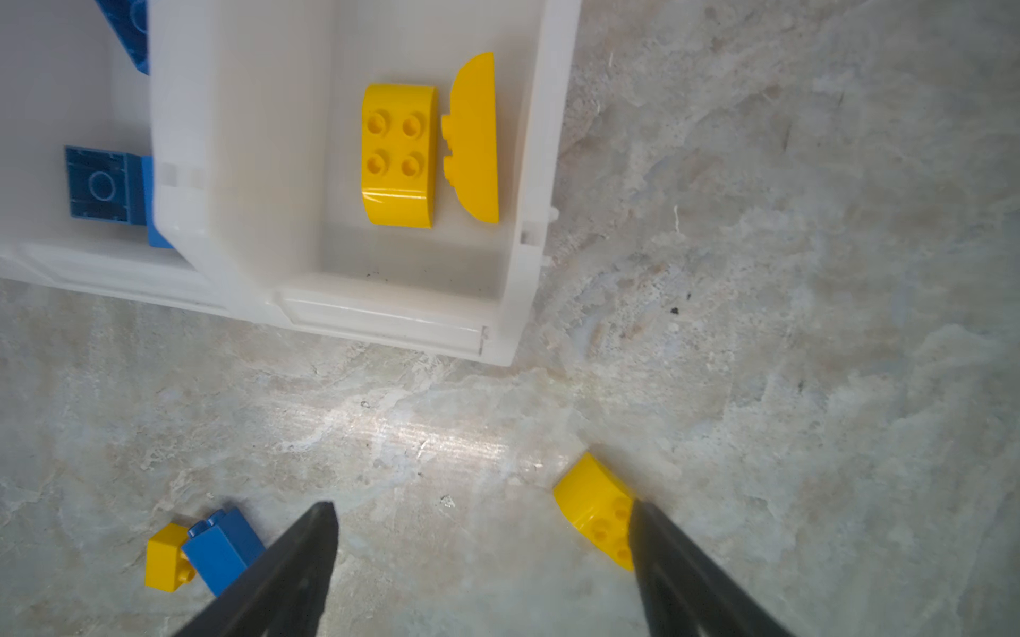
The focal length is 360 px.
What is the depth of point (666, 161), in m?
0.18
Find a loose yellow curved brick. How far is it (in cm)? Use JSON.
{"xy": [594, 510], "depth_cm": 19.2}
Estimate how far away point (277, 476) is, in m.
0.22
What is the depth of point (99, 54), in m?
0.18
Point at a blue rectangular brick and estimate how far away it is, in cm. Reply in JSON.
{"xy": [224, 550], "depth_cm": 21.6}
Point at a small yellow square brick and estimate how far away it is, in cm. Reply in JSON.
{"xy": [168, 557], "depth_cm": 22.0}
